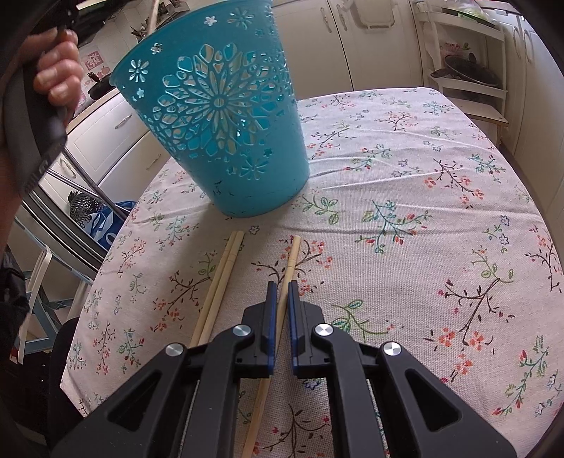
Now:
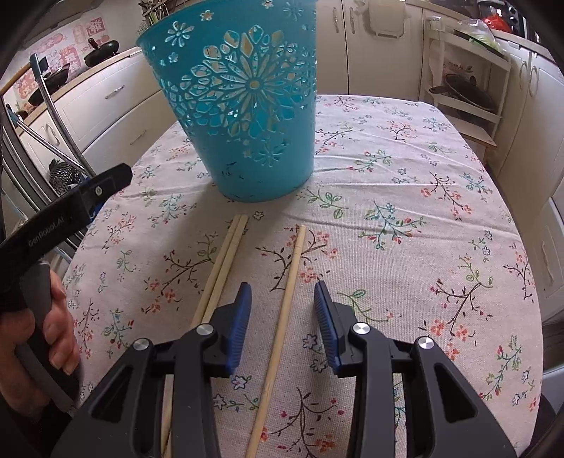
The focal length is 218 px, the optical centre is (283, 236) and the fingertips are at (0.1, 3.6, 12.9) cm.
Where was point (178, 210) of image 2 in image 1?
[182, 232]
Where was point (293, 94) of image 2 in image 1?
[263, 103]
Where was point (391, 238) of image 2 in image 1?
[391, 239]
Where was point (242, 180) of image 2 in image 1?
[233, 197]
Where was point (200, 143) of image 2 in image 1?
[187, 166]
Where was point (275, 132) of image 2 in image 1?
[254, 144]
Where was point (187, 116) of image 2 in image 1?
[168, 143]
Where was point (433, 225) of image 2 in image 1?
[439, 218]
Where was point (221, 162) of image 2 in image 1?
[210, 182]
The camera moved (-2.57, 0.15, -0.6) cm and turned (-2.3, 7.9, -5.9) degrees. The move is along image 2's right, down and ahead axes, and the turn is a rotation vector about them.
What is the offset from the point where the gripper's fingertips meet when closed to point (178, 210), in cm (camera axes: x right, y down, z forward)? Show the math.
Same point in image 1: (182, 232)
Lens distortion: small
Without the rotation = (182, 232) rotated by (2.3, -7.9, 5.9) degrees = (144, 210)
Parallax in x = 144 - 178 = -34 px
Pixels from centre = 144 - 283 = -139 px
Depth = (focal length × move right - pixels from centre × move ahead) / parallax = (218 × (-2.57) - (-139) × (-0.6)) / (-34) = (-560.26 - 83.4) / (-34) = -643.66 / (-34) = 18.9 cm
Right of the camera ≈ -10.0 cm
Down from the camera ≈ -2.4 cm
Offset = (right, down, depth) - fingertips = (-10.0, -2.4, 18.9) - (0.1, 3.6, 12.9) = (-10.1, -6.0, 6.0) cm
Between the fingers? no
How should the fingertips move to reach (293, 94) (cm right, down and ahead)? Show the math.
Same point in image 1: (263, 103)
Lens distortion: large, but it has little effect on this depth
Without the rotation = (263, 103) rotated by (2.3, -7.9, 5.9) degrees = (246, 85)
Parallax in x = 246 - 293 = -47 px
Pixels from centre = 246 - 283 = -37 px
Depth = (focal length × move right - pixels from centre × move ahead) / parallax = (218 × (-2.57) - (-37) × (-0.6)) / (-47) = (-560.26 - 22.2) / (-47) = -582.46 / (-47) = 12.4 cm
Right of the camera ≈ 0.7 cm
Down from the camera ≈ -9.6 cm
Offset = (right, down, depth) - fingertips = (0.7, -9.6, 12.4) - (0.1, 3.6, 12.9) = (0.6, -13.2, -0.5) cm
Between the fingers? no
